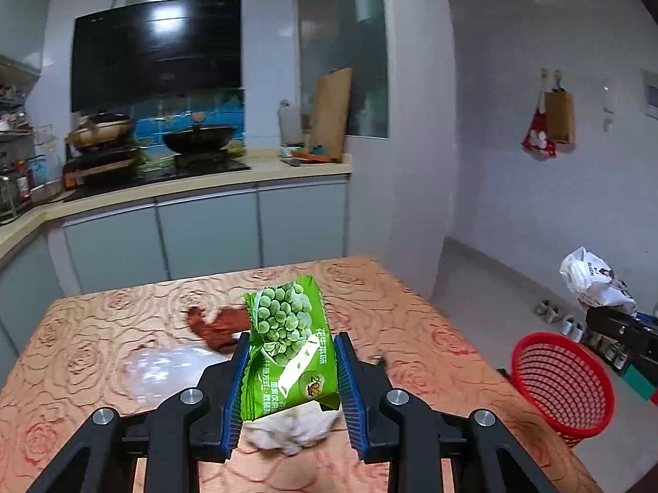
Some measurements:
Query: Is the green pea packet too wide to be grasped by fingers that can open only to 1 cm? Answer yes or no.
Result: Yes
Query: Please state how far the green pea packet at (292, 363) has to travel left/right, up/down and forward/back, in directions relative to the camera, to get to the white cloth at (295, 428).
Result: Right 0.3 cm, down 9.9 cm and forward 12.0 cm
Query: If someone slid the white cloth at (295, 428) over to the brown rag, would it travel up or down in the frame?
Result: Up
